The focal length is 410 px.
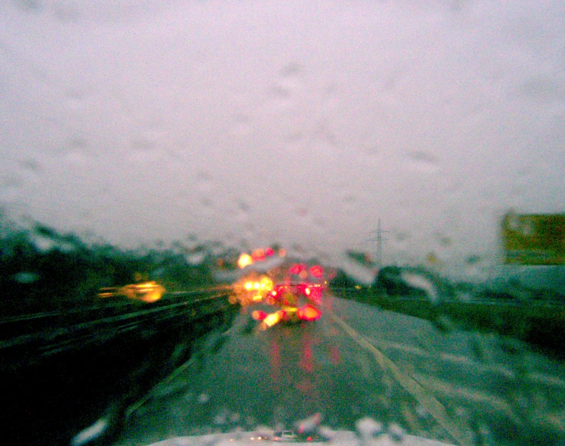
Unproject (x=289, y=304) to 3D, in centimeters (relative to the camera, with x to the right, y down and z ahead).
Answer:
(21, 255, 1279)

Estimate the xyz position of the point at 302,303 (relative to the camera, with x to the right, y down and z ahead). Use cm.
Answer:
(62, 252, 1275)

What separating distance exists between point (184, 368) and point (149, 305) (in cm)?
176

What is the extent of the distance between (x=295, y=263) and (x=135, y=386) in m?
7.82

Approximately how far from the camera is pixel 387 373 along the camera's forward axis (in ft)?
21.3

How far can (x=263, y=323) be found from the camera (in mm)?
12560

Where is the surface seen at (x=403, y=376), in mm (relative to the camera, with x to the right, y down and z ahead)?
(1885, 2349, 6098)

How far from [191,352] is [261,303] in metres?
4.57

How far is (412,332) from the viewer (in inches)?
666

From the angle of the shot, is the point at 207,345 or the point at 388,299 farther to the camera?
the point at 388,299

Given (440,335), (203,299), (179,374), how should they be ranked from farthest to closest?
(440,335) → (203,299) → (179,374)

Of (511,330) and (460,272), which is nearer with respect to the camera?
(511,330)

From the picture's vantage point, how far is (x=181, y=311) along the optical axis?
37.8 ft

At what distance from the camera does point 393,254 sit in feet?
57.7

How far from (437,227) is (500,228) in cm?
315

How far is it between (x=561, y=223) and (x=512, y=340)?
6.07 meters

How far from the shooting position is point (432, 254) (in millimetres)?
17204

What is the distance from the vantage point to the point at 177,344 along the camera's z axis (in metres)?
8.69

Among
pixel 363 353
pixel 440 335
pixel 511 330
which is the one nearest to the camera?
pixel 363 353

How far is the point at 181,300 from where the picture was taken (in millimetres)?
11409

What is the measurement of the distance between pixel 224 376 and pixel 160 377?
969mm

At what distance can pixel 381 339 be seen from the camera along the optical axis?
946 cm
